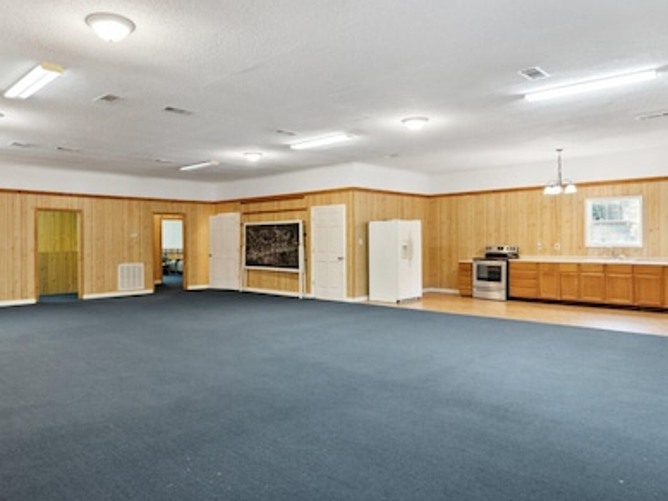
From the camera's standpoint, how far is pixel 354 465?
2.84 meters

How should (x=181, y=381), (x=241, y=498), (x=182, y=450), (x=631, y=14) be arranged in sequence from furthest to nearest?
(x=181, y=381) → (x=631, y=14) → (x=182, y=450) → (x=241, y=498)

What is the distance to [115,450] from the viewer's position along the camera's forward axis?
2968 millimetres

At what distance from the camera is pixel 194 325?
7.31 metres

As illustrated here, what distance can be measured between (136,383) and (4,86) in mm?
3334

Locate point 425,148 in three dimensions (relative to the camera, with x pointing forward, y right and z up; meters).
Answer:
(8.65, 1.58, 1.80)

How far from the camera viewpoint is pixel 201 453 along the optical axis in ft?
9.65

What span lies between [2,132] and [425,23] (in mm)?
6364

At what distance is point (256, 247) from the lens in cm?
1209

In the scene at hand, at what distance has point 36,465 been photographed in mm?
2747

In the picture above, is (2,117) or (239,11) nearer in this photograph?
(239,11)

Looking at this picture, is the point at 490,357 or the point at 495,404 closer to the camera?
the point at 495,404

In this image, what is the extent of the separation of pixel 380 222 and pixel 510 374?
5.91 metres

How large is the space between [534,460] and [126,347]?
4614mm

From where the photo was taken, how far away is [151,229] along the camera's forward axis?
467 inches

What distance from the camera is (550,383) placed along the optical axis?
4476 mm

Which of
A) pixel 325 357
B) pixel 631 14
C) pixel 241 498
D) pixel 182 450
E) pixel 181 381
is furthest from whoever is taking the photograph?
pixel 325 357

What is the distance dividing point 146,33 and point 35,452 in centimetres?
305

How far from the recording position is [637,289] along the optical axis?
354 inches

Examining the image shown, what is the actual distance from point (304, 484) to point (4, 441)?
2043mm

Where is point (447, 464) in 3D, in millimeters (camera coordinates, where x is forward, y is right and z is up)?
(2884, 644, -1230)

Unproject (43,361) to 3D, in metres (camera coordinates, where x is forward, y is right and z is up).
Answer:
(5.08, -3.14, -1.19)

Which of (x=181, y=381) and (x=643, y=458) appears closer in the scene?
(x=643, y=458)
